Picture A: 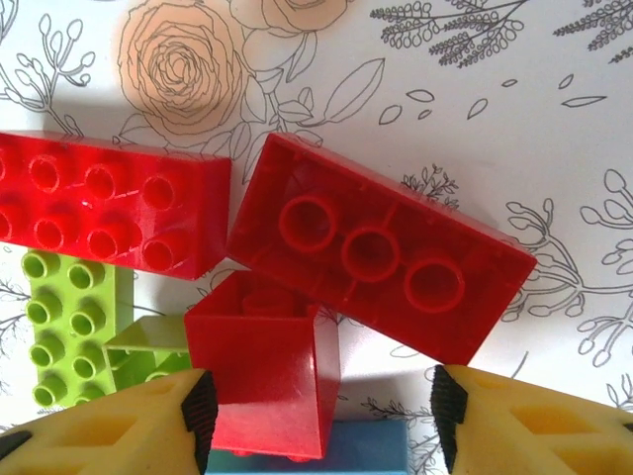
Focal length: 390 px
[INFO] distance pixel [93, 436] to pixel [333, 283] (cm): 6
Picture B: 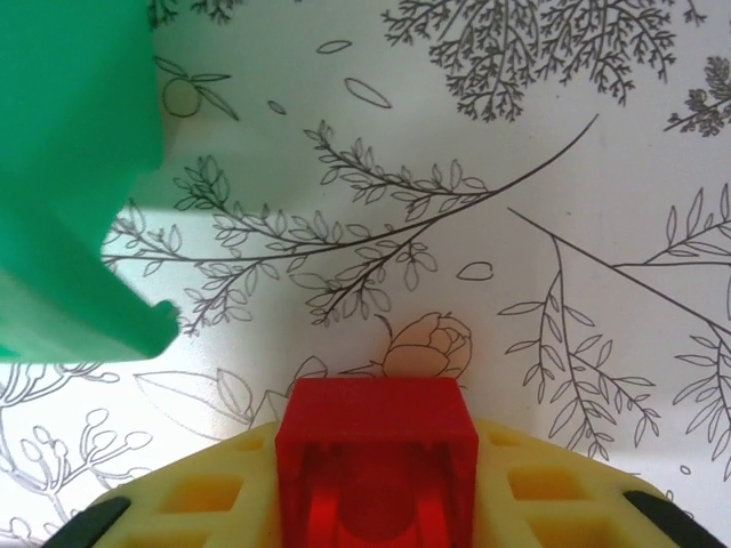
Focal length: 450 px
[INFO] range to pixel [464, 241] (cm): 9
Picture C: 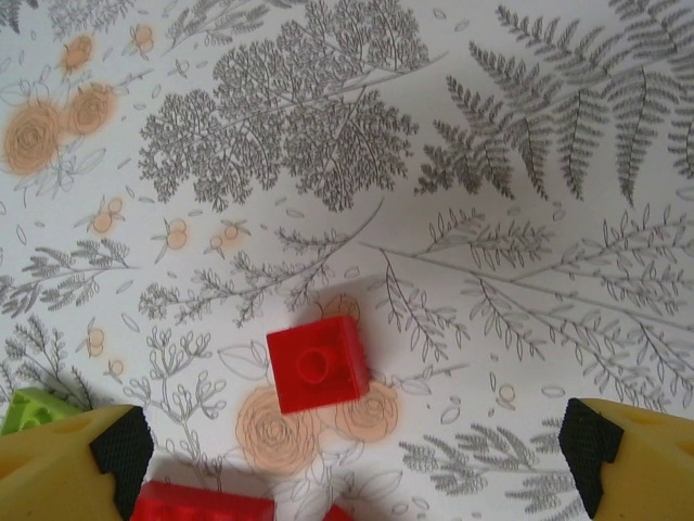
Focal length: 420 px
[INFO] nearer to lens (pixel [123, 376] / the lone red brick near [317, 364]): lone red brick near [317, 364]
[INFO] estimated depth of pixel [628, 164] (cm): 16
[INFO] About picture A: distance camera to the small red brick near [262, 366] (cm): 9
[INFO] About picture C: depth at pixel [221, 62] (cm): 22
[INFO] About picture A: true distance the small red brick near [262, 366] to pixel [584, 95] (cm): 10
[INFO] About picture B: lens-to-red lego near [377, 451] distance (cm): 7
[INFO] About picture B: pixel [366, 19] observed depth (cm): 8
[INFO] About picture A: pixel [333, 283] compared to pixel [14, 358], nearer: pixel [333, 283]
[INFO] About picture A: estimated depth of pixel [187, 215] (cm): 10
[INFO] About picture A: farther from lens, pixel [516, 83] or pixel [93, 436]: pixel [516, 83]
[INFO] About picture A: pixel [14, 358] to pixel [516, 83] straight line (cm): 19
